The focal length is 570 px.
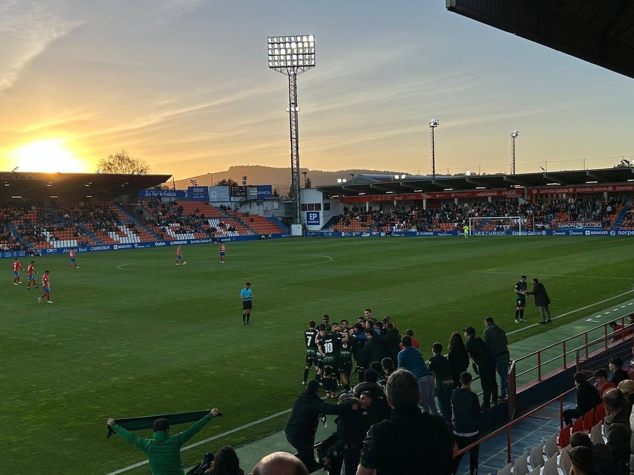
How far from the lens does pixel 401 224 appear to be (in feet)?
254

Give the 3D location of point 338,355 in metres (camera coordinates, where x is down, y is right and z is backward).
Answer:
(2.54, 0.47, -12.22)

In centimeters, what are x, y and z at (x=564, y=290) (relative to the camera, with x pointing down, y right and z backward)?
(237, 1095, -2521)

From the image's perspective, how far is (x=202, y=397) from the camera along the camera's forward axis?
12.2m

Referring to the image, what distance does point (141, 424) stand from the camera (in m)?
7.74

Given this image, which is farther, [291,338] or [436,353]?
[291,338]

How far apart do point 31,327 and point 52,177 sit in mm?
43817

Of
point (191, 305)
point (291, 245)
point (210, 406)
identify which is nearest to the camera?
point (210, 406)

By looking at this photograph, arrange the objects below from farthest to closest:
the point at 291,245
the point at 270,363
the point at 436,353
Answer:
the point at 291,245 → the point at 270,363 → the point at 436,353

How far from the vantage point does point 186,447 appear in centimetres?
986

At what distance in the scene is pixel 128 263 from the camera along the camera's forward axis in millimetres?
44578

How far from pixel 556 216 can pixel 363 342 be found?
204 ft

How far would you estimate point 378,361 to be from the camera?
38.3ft

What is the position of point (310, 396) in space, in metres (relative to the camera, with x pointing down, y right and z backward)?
(2.10, -0.09, -7.51)

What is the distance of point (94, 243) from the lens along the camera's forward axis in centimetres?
6528

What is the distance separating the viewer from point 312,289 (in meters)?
27.5

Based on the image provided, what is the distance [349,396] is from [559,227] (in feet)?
207

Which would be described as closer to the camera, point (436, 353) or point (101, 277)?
point (436, 353)

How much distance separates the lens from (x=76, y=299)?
2700cm

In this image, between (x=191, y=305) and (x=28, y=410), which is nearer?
(x=28, y=410)

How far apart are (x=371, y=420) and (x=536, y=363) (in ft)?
28.9

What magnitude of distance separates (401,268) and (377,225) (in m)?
44.7

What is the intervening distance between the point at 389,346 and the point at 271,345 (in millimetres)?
5812
